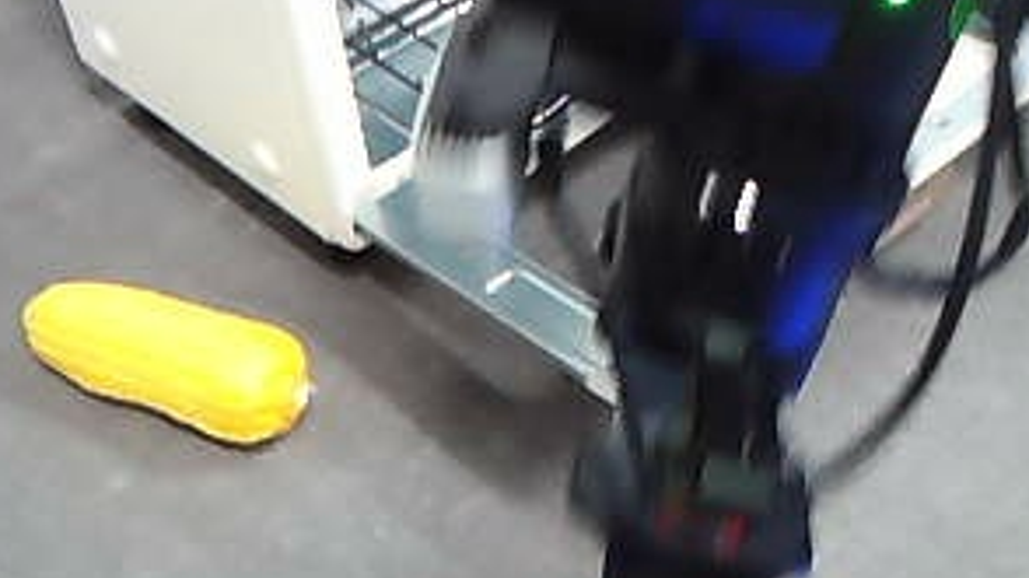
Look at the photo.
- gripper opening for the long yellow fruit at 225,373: 0.04 m
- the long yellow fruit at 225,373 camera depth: 0.60 m
